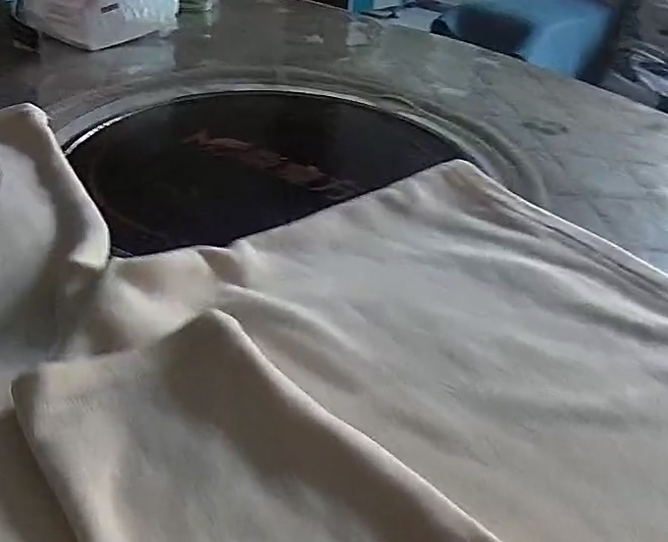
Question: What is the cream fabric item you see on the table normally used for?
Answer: Wearing as clothing.

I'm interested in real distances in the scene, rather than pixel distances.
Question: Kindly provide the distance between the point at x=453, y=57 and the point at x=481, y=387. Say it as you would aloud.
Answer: Forty-three centimetres.

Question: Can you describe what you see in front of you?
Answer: A cream-colored garment is spread across a table, partly covering a round dark panel with faint reddish markings, with a whitish object and something blue in the background.

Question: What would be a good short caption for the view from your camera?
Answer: Cream garment laid over a table with a round black panel.

